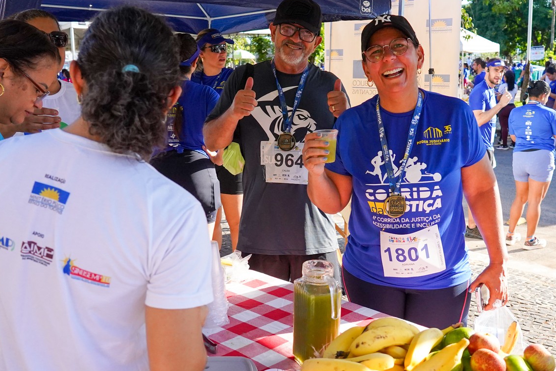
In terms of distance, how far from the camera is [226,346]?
6.27ft

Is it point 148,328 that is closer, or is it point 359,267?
point 148,328

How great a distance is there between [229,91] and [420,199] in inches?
53.2

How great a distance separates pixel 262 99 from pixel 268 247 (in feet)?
2.56

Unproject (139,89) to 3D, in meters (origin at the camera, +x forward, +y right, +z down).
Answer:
(1.10, -0.26, -0.18)

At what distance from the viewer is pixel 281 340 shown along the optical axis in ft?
6.40

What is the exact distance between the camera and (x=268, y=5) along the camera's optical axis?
16.7 ft

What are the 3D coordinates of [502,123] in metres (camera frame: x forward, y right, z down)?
(13.74, 5.38, -1.48)

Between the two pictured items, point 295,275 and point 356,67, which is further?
point 356,67

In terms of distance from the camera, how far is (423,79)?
8.03 metres

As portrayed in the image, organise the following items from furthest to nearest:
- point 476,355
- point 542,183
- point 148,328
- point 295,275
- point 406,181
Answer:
1. point 542,183
2. point 295,275
3. point 406,181
4. point 476,355
5. point 148,328

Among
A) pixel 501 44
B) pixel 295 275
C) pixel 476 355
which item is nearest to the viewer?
pixel 476 355

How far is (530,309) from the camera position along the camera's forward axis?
173 inches

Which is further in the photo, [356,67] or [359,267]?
[356,67]

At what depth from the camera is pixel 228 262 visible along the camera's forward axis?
8.43 feet

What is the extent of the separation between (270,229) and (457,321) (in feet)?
3.48

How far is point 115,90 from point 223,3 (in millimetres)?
4065

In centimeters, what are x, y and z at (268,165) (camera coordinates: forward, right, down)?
(303, -5, -10)

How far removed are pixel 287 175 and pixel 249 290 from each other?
2.45 feet

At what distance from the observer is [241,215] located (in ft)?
10.1

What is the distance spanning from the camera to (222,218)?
7.88 metres

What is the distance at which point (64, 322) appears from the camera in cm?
115

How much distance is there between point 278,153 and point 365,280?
901 mm
